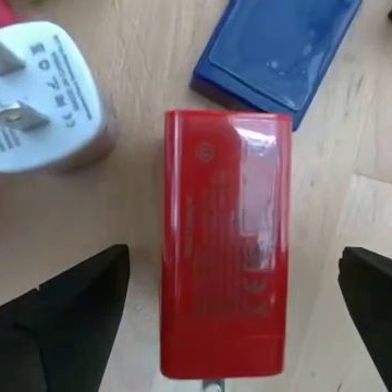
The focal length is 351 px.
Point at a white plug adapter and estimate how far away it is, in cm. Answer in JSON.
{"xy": [26, 104], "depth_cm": 7.6}
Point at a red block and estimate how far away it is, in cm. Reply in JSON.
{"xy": [226, 251], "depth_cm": 7.8}
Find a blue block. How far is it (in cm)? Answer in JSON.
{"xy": [277, 55], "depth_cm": 9.9}
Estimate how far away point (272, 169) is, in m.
0.078
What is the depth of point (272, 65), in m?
0.099
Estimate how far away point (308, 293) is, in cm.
12.4
